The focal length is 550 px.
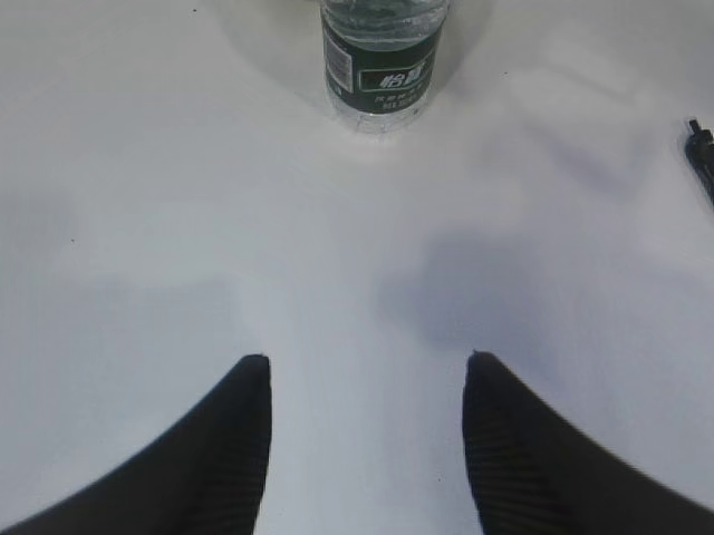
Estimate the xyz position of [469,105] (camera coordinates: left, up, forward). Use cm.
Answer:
(-6.9, 8.8, 33.7)

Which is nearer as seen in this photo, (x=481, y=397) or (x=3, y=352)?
(x=481, y=397)

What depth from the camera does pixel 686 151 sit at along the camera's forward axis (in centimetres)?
32.9

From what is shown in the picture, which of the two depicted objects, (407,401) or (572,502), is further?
(407,401)

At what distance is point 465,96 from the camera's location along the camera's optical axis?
13.35 inches

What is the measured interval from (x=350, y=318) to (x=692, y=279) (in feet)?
0.620

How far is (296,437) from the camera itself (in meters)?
0.279

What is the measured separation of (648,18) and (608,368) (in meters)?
0.229

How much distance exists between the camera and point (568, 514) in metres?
0.067

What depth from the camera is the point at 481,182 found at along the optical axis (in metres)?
0.322

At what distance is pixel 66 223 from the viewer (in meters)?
0.313

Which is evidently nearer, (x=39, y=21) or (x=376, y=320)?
(x=376, y=320)

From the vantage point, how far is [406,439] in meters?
0.278

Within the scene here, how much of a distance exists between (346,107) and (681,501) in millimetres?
267

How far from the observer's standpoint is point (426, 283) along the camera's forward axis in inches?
11.92

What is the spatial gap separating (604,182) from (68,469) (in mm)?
326

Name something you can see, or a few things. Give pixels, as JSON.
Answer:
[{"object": "water bottle", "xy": [382, 57]}]

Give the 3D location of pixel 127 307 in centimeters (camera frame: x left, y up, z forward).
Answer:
(12.4, -3.1, 29.9)
